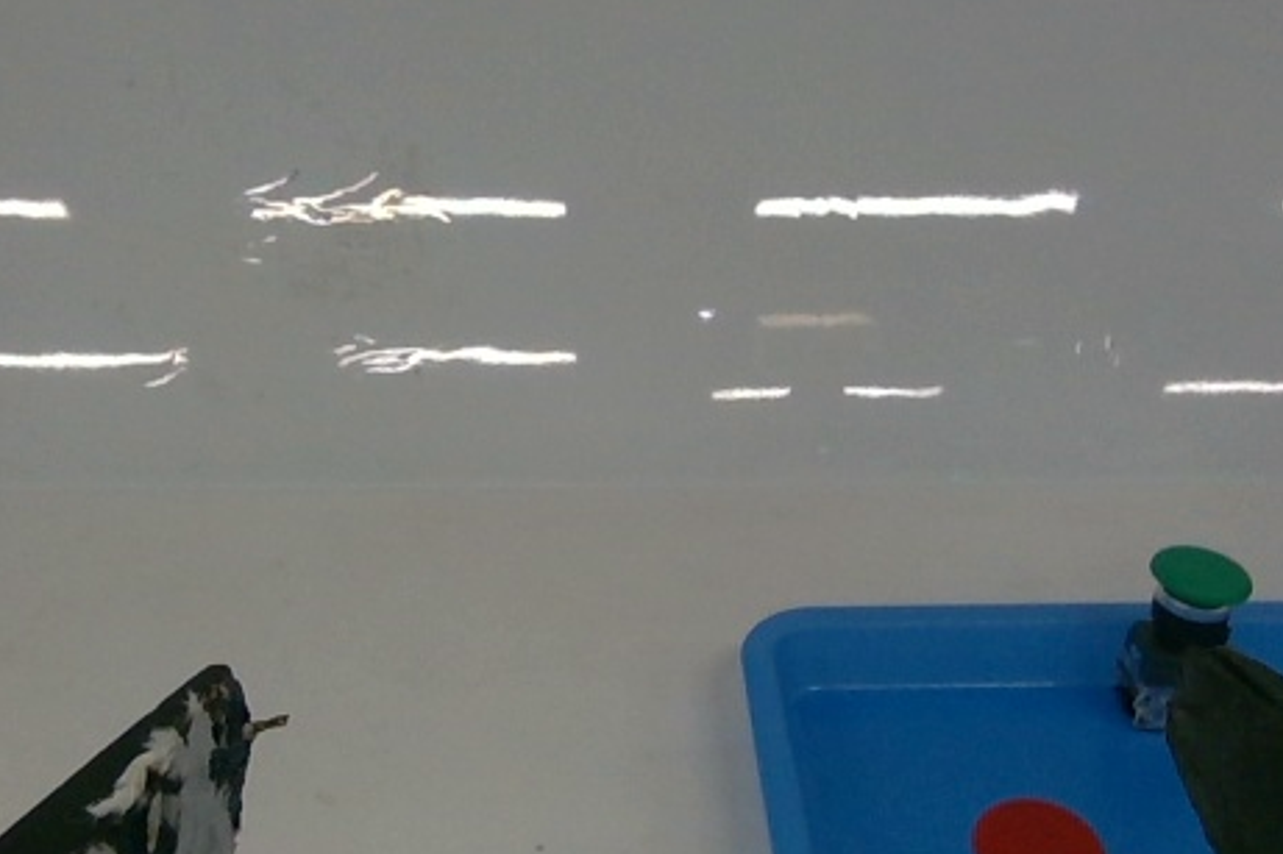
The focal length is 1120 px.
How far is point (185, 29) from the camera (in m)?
0.641
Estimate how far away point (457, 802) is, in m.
0.447
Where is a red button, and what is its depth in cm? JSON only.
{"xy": [1039, 852], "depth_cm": 32.8}
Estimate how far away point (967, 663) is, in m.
0.498
